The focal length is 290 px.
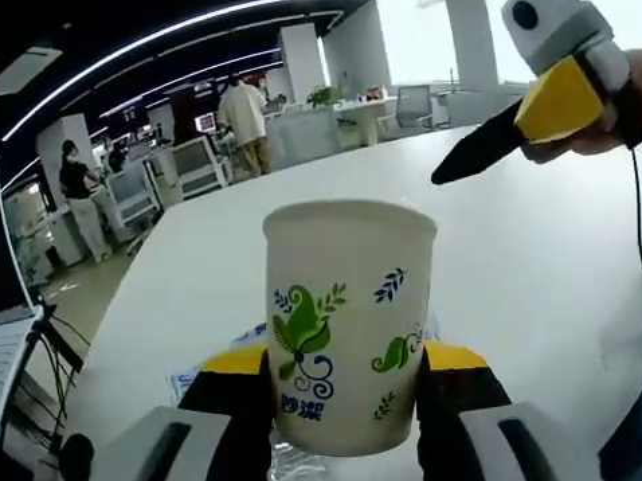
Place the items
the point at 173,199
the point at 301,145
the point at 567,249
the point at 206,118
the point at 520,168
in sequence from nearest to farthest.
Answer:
1. the point at 567,249
2. the point at 520,168
3. the point at 301,145
4. the point at 206,118
5. the point at 173,199

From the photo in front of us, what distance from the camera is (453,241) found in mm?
454

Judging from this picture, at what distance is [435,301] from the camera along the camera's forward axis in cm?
35.2

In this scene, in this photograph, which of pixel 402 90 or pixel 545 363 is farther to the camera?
pixel 402 90

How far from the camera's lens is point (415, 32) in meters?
2.898

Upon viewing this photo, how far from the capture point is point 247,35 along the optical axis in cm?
460.4

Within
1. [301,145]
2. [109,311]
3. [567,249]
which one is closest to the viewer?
[567,249]

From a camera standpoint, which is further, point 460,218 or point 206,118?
point 206,118

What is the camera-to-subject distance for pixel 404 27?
3038 millimetres

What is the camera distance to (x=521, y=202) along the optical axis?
496 mm

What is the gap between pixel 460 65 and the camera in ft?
7.906

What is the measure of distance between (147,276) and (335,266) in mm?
679

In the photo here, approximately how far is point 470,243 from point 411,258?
416mm

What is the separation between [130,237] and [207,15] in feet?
10.564

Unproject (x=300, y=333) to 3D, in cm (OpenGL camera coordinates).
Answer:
(-0.7, -2.8, -8.2)

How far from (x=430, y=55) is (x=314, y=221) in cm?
389.4

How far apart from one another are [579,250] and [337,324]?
1.603 feet

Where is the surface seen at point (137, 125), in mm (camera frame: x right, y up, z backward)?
(-2282, 1338, -2734)

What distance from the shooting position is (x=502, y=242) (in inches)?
16.12

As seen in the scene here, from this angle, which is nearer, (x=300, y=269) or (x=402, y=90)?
(x=300, y=269)

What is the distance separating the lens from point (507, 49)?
177.3 cm

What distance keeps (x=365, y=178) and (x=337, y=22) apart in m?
5.940

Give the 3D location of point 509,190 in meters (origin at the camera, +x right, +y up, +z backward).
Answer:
(0.441, 0.113, -0.552)
